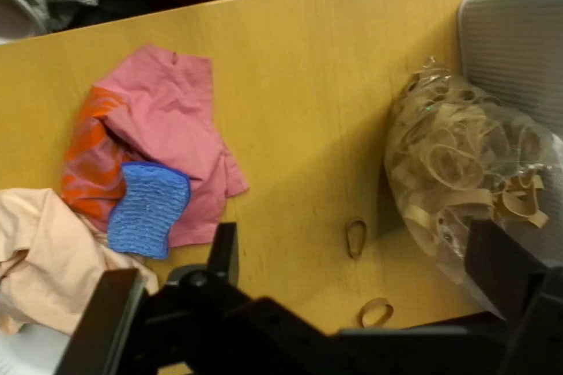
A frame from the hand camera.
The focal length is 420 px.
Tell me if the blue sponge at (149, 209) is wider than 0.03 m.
Yes

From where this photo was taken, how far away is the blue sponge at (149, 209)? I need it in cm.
42.3 cm from the camera.

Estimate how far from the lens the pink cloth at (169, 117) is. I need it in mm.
It's 444 mm away.

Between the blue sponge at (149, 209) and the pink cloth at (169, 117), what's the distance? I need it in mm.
Best guess: 99 mm.

